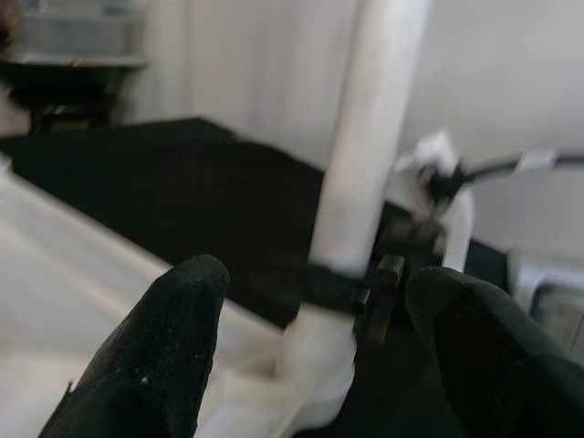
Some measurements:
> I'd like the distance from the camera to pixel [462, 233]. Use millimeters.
203 millimeters
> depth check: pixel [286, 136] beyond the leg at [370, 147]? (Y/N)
Y
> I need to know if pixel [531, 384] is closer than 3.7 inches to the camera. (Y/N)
Y
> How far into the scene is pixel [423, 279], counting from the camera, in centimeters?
9.4 centimeters
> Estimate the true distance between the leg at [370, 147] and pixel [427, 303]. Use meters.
0.132 meters
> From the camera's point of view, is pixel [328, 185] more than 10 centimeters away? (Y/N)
Y
